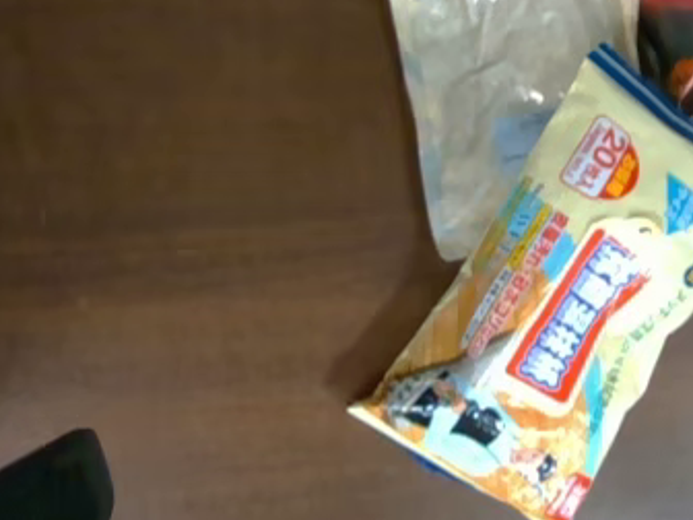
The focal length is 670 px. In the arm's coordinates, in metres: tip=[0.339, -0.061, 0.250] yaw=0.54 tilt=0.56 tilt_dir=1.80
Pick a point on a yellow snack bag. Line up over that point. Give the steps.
Yellow snack bag: at (640, 207)
Spot straight below the gripper: (347, 326)
Offset right in the picture ≈ 0.139 m
Offset up in the picture ≈ 0.060 m
Picture right, in the arm's axes = (cos(yaw), sin(yaw)) = (cos(0.54), sin(0.54)) = (0.858, 0.514)
Picture up, in the arm's axes = (-sin(yaw), cos(yaw)) = (-0.514, 0.858)
Move = offset right * picture right + offset up * picture up = 0.139 * (0.858, 0.514) + 0.060 * (-0.514, 0.858) = (0.088, 0.123) m
Goal = tip + move = (0.339, -0.061) + (0.088, 0.123) = (0.427, 0.062) m
Length of the move = sqrt(0.088^2 + 0.123^2) = 0.151 m
Lined up before the move (within 0.02 m)? 0.151 >= 0.02, so no
